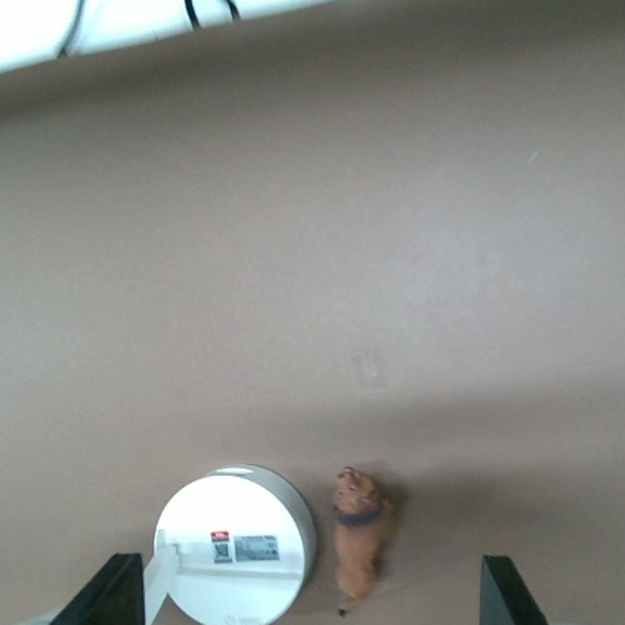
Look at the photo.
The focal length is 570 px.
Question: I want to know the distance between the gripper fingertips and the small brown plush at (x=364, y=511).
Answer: 20.8 centimetres

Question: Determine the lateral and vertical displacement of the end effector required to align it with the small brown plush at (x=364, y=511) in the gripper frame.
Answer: 1.9 centimetres right, 5.8 centimetres down

